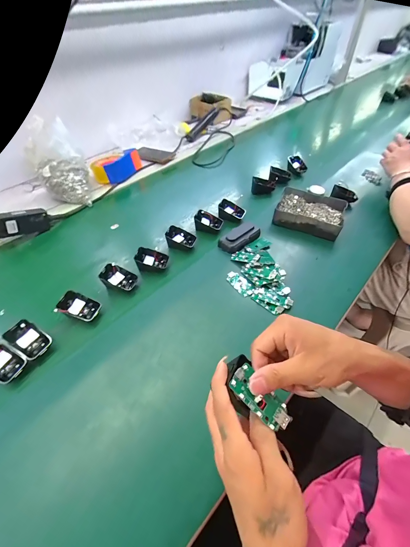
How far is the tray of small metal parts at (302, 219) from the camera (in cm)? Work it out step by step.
Opposite edges: (276, 206), (343, 225)
Actual size: about 17.7 cm
Size in the image = sqrt((343 - 276)^2 + (225 - 206)^2) = 70 px
Focal length: about 250 px
Depth = focal length * actual size / size in the image = 250 * 17.7 / 70 = 63.2 cm
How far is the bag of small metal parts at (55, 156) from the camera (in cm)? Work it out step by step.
Opposite edges: (34, 116), (81, 205)
Actual size: about 28.1 cm
Size in the image = sqrt((81 - 34)^2 + (205 - 116)^2) = 101 px
Depth = focal length * actual size / size in the image = 250 * 28.1 / 101 = 69.6 cm
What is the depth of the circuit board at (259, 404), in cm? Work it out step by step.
Opposite edges: (228, 363), (284, 430)
Actual size: about 8.4 cm
Size in the image = sqrt((284 - 228)^2 + (430 - 363)^2) = 87 px
Depth = focal length * actual size / size in the image = 250 * 8.4 / 87 = 24.1 cm
